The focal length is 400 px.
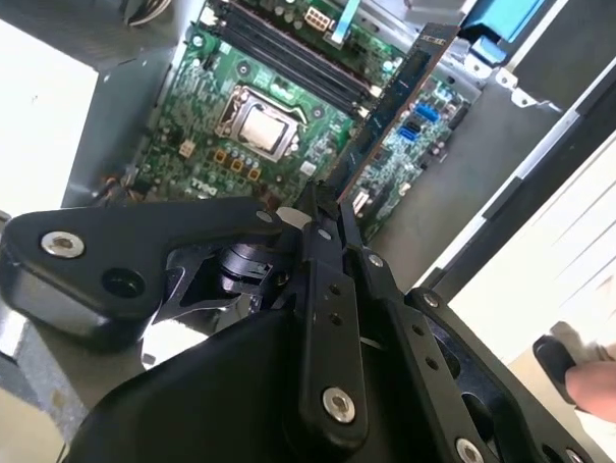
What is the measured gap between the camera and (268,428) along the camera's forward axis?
0.206ft

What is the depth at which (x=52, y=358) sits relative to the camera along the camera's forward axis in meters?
0.06

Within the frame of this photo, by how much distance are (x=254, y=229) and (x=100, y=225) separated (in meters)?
0.04

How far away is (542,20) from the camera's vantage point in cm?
20.6

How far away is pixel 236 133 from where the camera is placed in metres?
0.38

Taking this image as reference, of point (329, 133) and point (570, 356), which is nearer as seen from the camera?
point (329, 133)

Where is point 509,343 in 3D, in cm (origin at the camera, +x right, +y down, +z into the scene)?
(27.7, 15.3, 54.8)

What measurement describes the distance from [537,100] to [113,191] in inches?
12.98

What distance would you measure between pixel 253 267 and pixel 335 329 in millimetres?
37

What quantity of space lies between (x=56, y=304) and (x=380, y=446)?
0.06 metres

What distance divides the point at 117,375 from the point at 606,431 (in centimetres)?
93.6

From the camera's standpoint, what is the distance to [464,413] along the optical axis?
0.07 metres

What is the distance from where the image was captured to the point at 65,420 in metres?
0.06

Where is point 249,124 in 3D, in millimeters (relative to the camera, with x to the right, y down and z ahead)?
(-53, -98, 371)

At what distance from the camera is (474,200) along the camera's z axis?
301mm

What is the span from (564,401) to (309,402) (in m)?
1.04

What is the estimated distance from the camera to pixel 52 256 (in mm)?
66

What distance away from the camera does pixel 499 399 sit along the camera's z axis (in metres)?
0.09

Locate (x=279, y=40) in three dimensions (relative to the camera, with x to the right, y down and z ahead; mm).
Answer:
(-24, -159, 332)

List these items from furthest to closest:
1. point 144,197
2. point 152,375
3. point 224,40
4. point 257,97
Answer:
point 144,197 > point 257,97 > point 224,40 > point 152,375

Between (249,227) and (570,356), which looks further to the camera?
(570,356)

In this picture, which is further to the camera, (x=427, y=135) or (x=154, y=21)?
(x=427, y=135)

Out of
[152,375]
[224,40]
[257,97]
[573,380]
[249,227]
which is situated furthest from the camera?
[573,380]
